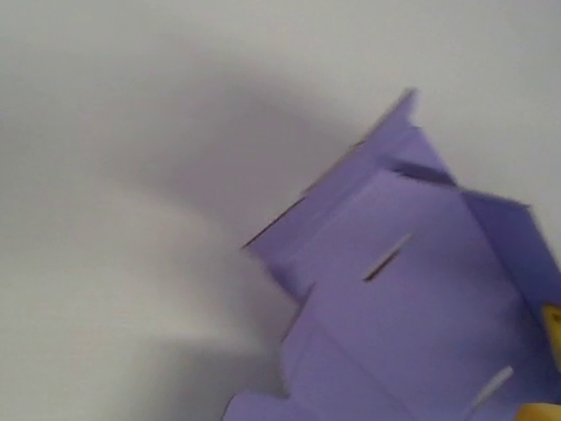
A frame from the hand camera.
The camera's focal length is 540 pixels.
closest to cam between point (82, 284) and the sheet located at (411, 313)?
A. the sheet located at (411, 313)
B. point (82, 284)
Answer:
B
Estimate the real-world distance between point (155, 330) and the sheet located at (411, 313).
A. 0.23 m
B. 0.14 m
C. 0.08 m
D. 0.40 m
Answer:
B
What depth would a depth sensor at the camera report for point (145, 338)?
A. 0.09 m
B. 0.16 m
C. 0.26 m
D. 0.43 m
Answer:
C
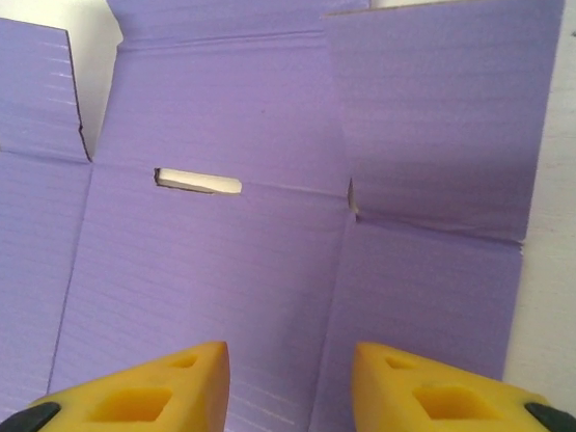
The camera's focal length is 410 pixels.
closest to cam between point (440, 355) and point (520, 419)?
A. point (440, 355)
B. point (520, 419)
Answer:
B
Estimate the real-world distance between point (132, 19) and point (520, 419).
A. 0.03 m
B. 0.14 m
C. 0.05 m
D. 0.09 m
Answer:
B
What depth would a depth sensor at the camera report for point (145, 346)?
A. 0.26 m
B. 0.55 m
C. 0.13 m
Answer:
C
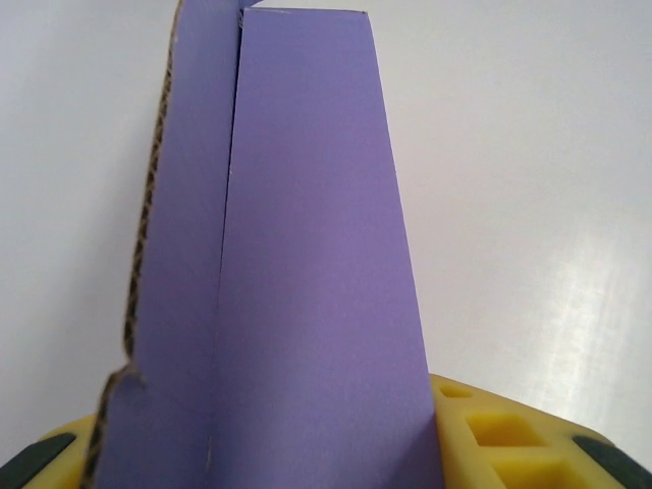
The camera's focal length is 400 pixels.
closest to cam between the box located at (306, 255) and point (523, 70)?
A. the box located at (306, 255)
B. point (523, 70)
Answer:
A
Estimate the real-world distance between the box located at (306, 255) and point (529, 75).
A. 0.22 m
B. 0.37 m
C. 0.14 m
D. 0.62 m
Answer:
A
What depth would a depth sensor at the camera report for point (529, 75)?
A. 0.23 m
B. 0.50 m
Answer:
A
